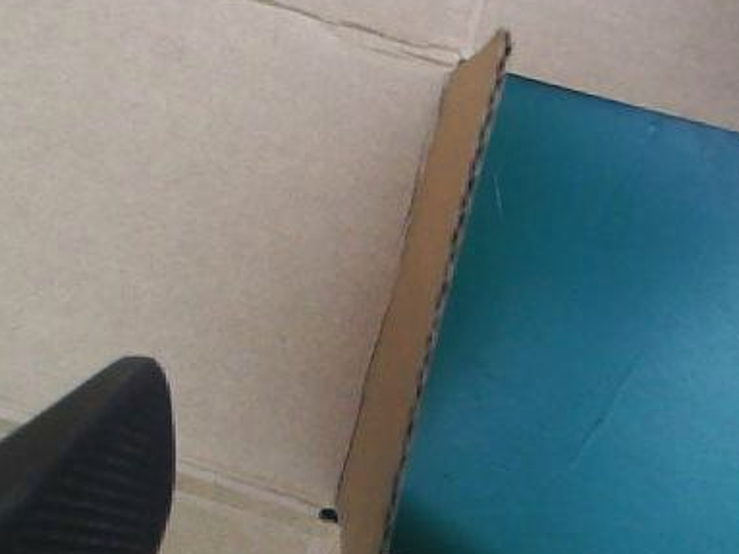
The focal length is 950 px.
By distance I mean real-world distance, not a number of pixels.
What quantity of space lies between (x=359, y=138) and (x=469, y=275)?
38mm

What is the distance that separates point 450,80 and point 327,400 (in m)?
0.077

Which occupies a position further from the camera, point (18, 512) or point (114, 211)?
point (114, 211)

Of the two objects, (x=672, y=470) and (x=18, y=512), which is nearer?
(x=18, y=512)

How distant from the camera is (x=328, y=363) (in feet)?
0.714

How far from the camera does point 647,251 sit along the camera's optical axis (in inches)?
7.77

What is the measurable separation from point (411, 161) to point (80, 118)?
74mm

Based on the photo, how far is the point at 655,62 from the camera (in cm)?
18.7

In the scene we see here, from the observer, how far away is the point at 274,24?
0.661ft

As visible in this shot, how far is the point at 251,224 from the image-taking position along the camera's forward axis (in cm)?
21.3

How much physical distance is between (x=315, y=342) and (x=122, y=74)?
7.2cm

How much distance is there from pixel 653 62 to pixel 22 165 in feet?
0.459

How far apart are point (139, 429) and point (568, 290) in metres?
0.113

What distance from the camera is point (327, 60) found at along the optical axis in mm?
201

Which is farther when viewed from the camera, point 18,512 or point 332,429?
point 332,429

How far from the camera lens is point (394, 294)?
0.208 m

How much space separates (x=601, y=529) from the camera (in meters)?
0.214

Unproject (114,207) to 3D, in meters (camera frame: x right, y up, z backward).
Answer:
(-0.056, 0.016, -0.219)

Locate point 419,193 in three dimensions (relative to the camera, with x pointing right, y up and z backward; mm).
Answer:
(11, 18, -203)

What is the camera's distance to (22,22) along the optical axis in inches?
8.38

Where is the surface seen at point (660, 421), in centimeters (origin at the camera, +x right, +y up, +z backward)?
(6.3, -3.1, -20.5)
